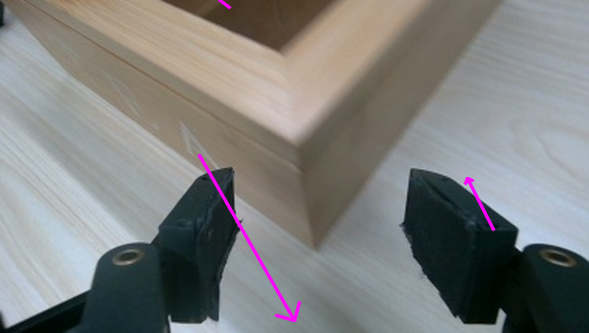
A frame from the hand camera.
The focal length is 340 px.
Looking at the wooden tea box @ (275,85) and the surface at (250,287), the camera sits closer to the wooden tea box @ (275,85).
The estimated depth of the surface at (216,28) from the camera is 11.4 cm.
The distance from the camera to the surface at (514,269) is 6.7 cm.
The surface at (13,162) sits 20.8 cm from the camera.
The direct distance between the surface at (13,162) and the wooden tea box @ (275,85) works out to 20.6 cm.
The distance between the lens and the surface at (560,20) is 21.7 cm.
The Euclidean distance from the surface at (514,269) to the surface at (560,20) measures 22.8 cm.
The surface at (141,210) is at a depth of 18.0 cm.
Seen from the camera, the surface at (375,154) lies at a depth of 15.9 cm.
